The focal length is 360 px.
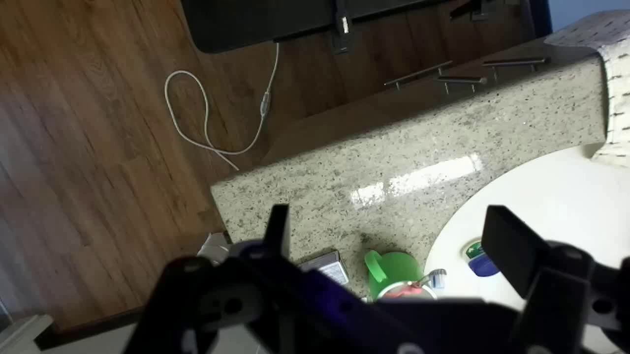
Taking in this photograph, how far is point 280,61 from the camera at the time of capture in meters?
1.183

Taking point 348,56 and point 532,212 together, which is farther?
point 348,56

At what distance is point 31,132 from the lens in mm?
1249

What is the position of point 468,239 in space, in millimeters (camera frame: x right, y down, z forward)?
(205, 84, 491)

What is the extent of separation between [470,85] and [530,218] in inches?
8.11

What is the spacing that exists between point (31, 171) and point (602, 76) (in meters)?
1.609

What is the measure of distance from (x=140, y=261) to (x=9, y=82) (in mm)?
746

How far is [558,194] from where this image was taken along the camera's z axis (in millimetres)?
474

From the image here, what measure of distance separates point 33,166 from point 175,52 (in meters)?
0.672

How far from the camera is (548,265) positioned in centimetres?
10.8

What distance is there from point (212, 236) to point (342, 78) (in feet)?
2.314

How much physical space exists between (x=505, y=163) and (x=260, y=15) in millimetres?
356

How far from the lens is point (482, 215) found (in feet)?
1.566

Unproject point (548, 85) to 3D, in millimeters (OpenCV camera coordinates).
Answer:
(272, -110, 428)

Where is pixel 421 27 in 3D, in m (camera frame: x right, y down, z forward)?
(0.331, -0.482, 1.155)

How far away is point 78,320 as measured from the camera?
145.7 centimetres

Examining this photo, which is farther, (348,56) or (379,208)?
(348,56)

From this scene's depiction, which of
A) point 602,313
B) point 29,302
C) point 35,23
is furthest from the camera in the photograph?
point 29,302

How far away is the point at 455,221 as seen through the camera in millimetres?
480

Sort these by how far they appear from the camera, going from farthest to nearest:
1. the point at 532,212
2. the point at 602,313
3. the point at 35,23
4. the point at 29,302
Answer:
the point at 29,302, the point at 35,23, the point at 532,212, the point at 602,313

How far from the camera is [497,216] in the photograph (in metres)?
0.148

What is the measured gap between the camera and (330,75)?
1197mm

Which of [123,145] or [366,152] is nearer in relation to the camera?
[366,152]
